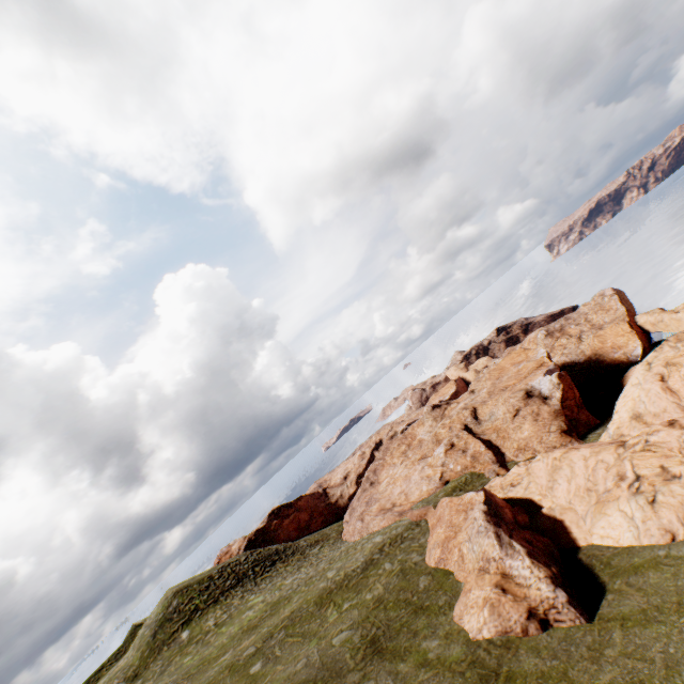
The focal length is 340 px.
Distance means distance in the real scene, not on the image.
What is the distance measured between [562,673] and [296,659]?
14.1 m

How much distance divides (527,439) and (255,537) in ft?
143

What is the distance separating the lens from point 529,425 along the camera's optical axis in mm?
35188

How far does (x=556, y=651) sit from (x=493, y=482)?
17.7 metres

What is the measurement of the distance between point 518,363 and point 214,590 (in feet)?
166

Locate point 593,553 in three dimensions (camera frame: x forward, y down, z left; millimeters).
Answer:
(16188, 9991, -11913)

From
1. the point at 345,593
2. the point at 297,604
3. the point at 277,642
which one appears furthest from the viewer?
the point at 297,604

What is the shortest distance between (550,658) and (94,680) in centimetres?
6881

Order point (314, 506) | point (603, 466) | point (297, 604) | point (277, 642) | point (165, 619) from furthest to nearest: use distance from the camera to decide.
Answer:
point (314, 506), point (165, 619), point (297, 604), point (277, 642), point (603, 466)

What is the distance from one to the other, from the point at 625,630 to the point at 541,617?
2.95 metres

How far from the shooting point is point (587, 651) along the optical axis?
1121 cm

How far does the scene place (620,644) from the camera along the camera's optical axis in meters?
10.7

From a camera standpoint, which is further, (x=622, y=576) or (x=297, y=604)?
(x=297, y=604)

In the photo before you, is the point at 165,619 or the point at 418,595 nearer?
the point at 418,595

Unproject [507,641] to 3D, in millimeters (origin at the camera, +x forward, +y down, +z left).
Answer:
(13203, 11573, -6375)

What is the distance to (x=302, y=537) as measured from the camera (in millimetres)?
55688

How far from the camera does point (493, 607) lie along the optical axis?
14555mm

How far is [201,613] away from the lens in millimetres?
36688

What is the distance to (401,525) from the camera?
1256 inches

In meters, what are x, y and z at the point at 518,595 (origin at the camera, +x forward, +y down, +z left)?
(14.49, 10.76, -7.50)

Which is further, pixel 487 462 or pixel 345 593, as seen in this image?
pixel 487 462

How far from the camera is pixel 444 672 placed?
13.0 meters

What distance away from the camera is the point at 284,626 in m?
23.5
